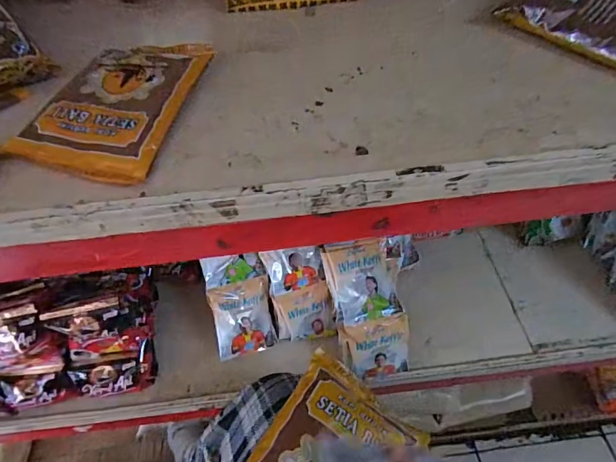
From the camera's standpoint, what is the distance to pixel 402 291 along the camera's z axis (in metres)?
0.68

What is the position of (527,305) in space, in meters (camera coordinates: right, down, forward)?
(0.336, 0.115, 0.648)

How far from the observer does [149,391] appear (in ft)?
1.94

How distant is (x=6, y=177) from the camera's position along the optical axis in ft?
0.93

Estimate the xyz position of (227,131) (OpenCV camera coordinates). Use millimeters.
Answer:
(-59, -74, 313)

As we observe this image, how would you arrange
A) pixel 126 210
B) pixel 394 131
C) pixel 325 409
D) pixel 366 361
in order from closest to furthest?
pixel 126 210
pixel 394 131
pixel 325 409
pixel 366 361

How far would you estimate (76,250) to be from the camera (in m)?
0.29

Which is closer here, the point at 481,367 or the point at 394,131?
the point at 394,131

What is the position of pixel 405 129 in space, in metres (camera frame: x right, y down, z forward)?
(0.072, -0.075, 0.312)

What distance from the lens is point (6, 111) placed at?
1.107 ft

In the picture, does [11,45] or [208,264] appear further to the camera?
[208,264]

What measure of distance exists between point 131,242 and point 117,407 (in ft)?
1.28

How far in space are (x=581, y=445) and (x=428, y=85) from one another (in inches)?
42.39

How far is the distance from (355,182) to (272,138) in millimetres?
79

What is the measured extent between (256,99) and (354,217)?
0.418ft

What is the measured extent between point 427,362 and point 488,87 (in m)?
0.40

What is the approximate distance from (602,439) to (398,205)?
1038 mm

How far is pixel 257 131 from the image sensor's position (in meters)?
0.32

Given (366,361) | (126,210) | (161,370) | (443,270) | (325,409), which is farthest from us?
(443,270)

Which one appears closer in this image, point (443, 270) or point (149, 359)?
point (149, 359)

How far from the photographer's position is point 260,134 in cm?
31.2

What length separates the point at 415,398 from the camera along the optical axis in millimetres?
892

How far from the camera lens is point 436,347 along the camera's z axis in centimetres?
61.9
